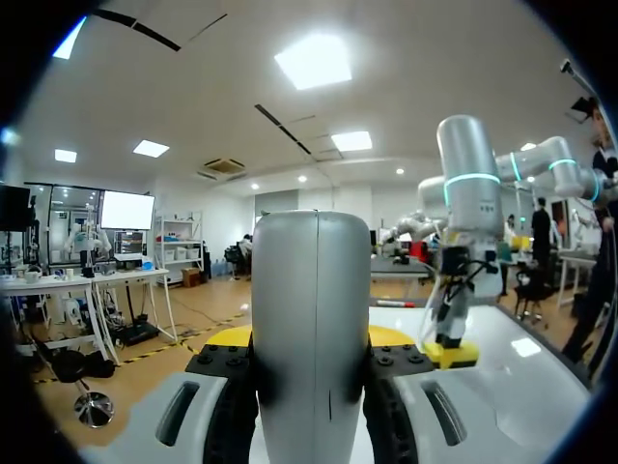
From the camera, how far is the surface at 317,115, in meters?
2.35 metres
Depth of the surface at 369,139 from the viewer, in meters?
2.97 metres
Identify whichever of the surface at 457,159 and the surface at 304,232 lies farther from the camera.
The surface at 457,159
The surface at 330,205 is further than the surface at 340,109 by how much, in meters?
2.92 metres
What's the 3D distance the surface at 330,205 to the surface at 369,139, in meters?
2.34 metres
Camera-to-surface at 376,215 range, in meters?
4.78 metres
